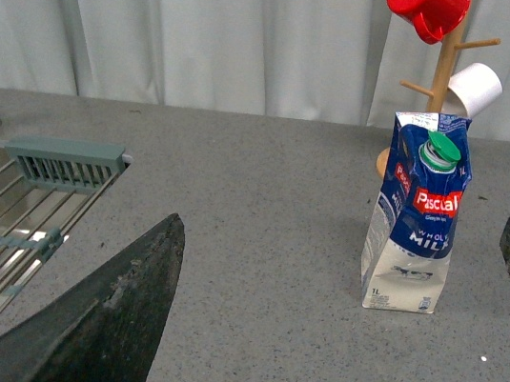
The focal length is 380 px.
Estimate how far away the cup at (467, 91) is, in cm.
52.4
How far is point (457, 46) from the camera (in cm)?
48.0
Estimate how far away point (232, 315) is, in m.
0.382
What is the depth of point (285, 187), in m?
0.559
